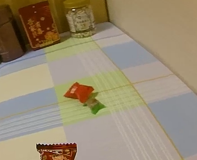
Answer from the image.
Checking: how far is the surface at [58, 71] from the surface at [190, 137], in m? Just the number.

0.392

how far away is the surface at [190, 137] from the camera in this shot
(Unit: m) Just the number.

0.341

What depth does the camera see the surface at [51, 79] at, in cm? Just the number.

55.5

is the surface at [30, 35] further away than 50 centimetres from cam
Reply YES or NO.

YES

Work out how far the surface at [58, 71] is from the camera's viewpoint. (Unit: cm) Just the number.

58.8

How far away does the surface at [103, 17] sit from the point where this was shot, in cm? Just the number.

85.4

